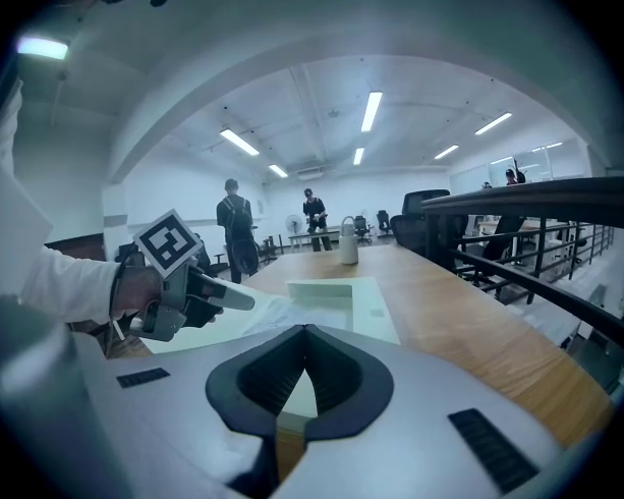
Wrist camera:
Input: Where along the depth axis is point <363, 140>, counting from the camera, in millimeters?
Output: 3860mm
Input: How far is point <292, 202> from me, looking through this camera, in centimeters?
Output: 539.7cm
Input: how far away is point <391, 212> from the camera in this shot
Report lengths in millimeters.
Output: 4868mm
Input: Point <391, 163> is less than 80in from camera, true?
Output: No
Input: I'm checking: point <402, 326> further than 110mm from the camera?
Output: Yes
